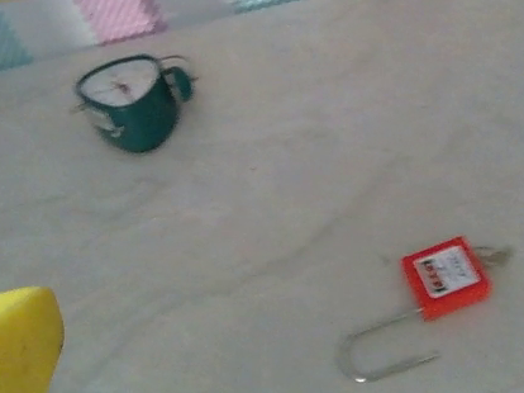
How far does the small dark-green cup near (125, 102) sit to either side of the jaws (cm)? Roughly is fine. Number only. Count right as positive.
-16

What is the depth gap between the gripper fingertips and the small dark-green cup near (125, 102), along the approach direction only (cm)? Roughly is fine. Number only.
33

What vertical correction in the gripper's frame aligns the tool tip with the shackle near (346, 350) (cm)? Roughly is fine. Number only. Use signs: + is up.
-19

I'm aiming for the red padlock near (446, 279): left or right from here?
right

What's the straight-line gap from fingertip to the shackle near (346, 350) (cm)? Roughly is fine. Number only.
25

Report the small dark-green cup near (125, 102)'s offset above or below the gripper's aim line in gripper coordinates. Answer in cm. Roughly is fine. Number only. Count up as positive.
-10

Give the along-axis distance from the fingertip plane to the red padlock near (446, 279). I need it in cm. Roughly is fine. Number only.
17

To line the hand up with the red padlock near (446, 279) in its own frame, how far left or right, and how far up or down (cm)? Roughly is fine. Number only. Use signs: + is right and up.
[9, -15]

